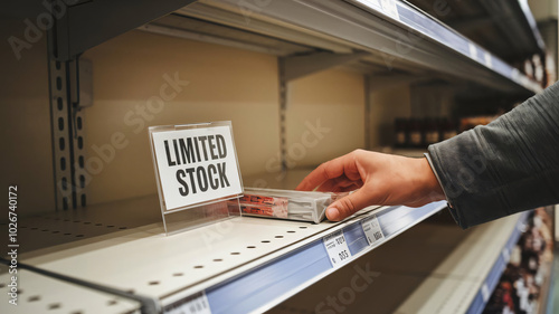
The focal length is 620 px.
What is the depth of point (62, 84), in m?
0.872
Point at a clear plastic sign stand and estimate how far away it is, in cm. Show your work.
Position in the image: (196, 173)
Opposite edges: (191, 124), (200, 226)
Size in the image = √((200 − 191)² + (226 − 124)²) = 102 px
Actual size ≈ 12.6 cm
Depth = focal length × actual size ÷ size in the image = 620 × 12.6 ÷ 102 = 76.6 cm
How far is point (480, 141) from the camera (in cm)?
81.0
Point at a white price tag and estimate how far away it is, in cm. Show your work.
Position in the image: (337, 248)
Opposite edges: (332, 234), (342, 264)
Size in the image = √((342 − 332)² + (264 − 234)²) = 32 px
Actual size ≈ 3.7 cm
Depth = focal length × actual size ÷ size in the image = 620 × 3.7 ÷ 32 = 71.7 cm
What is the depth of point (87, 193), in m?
0.916
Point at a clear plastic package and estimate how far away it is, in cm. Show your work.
Position in the image: (286, 203)
Opposite edges: (239, 202), (346, 193)
Size in the image = √((346 − 239)² + (202 − 193)²) = 107 px
Actual size ≈ 13.5 cm
Depth = focal length × actual size ÷ size in the image = 620 × 13.5 ÷ 107 = 78.2 cm
